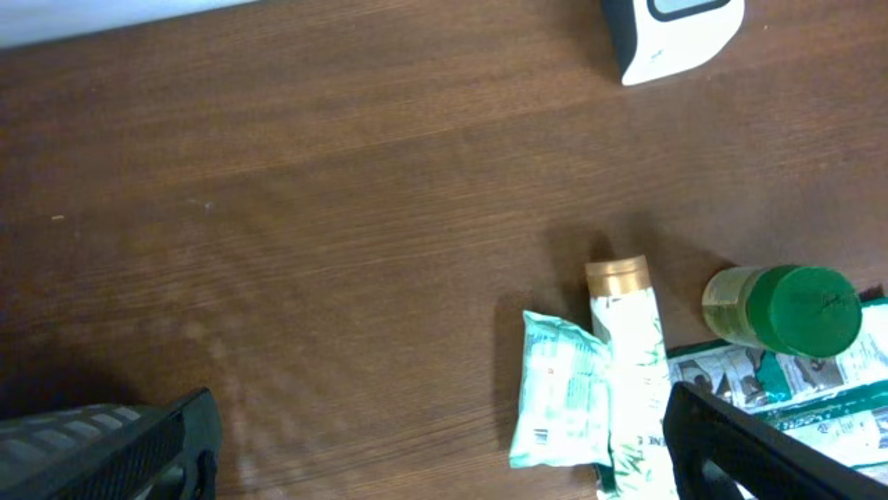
**Question:** would the jar at <784, 310> be more than 40 mm across
**Answer:** yes

**Question:** Hey, how wide's the pale green soft pack?
**Answer:** 69 mm

**Question:** Please, the length of the pale green soft pack?
**Answer:** Best guess, 121 mm.

**Question:** Checking: how far is the pale green soft pack from my camera right now?
**Answer:** Looks like 363 mm.

